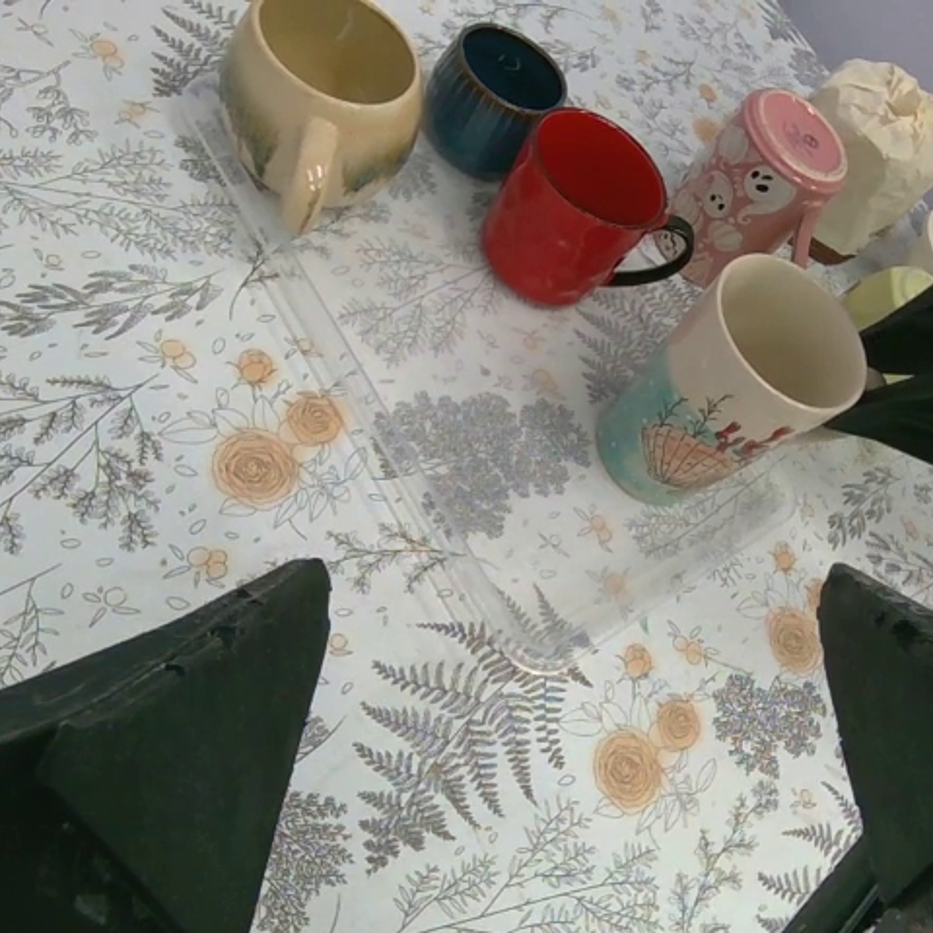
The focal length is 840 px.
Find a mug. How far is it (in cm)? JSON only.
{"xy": [741, 380], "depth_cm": 39.0}
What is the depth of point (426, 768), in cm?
37.8
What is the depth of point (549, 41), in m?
0.654
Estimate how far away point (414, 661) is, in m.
0.396
